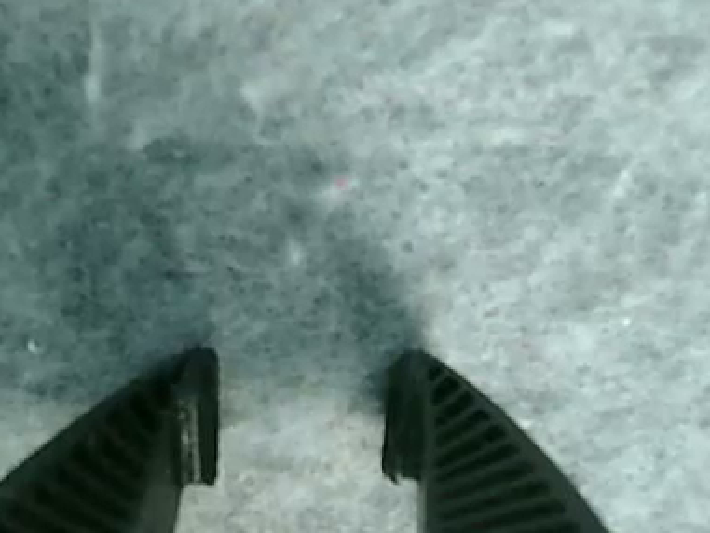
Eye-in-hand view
In this photo, of point (140, 479) and point (328, 472), the more distant one is point (328, 472).
The distance from the camera to point (500, 464) comes out to 3.9 inches.
Point (382, 256) sits 4.6 inches from the camera.
The photo places point (548, 381) at a depth of 4.9 inches.
The depth of point (338, 451) is 4.9 inches.
In this image, the depth of point (213, 379) is roughly 4.5 inches.
